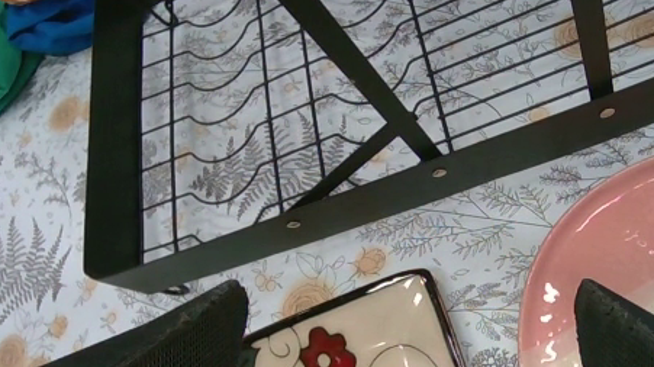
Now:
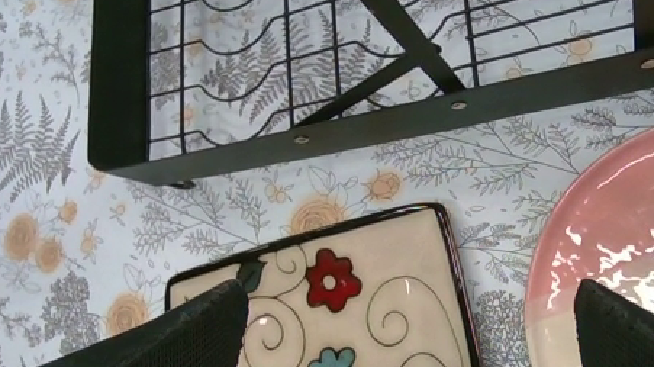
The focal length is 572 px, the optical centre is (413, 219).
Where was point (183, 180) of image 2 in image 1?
[176, 285]
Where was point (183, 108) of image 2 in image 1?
[175, 216]
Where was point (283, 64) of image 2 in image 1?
[268, 163]
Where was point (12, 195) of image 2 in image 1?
[1, 317]
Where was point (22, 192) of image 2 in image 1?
[11, 313]
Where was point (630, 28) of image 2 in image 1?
[580, 89]
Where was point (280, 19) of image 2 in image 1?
[263, 124]
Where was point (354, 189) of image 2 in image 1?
[342, 269]
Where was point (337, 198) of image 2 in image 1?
[325, 279]
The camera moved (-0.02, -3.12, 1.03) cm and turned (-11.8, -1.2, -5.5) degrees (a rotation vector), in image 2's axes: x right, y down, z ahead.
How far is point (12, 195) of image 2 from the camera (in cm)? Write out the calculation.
Match in image 1: (1, 317)
Lens distortion: too large to triangulate
Estimated depth ~ 49.6 cm
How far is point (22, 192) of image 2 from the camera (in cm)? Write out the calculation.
Match in image 1: (11, 313)
Lens distortion: small
Corrected for the turn = (11, 313) rotated by (11.8, 1.2, 5.5) degrees = (29, 157)
Parallax in y = 157 - 192 = -35 px
Pixels from centre = 157 - 219 = -62 px
Depth = (focal length * move down - pixels from centre * move ahead) / parallax = (572 * (-3.12) - (-62) * 1.03) / (-35) = (-1784.64 - (-63.86)) / (-35) = -1720.78 / (-35) = 49.2 cm
